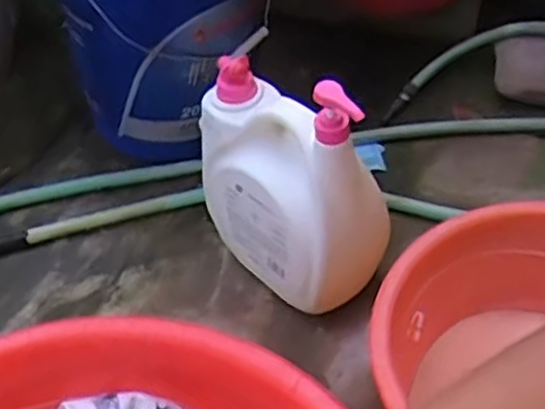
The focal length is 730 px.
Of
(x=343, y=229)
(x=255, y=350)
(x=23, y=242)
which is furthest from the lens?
(x=23, y=242)

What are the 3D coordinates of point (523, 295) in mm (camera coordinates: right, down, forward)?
(298, 108, 866)

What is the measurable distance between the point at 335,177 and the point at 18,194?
53.1 cm

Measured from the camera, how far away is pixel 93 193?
106.7 cm

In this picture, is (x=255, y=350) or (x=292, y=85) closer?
(x=255, y=350)

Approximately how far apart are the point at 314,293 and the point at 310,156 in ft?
0.552

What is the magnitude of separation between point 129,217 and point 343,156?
1.355 feet

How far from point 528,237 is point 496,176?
21.3 cm

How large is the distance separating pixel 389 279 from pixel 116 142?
0.520 metres

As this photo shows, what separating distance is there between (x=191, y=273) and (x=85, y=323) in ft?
1.008

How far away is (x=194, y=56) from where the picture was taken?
955 mm

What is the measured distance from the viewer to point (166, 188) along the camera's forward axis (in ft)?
3.516

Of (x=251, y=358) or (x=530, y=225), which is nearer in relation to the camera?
(x=251, y=358)

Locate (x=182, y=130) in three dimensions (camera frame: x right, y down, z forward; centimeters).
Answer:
(-13.0, -10.7, 106.6)

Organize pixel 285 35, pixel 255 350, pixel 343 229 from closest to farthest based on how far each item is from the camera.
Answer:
pixel 255 350 → pixel 343 229 → pixel 285 35

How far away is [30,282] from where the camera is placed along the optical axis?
3.253 ft

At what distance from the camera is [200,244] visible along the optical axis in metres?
1.006

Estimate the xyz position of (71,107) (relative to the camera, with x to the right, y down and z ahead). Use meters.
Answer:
(-0.320, -0.155, 1.175)

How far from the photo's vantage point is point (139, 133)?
1.083 metres

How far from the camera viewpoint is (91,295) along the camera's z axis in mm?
953

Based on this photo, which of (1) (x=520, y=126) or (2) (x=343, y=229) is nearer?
(2) (x=343, y=229)

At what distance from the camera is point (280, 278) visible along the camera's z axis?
88.1 cm

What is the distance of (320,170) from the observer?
2.459 feet
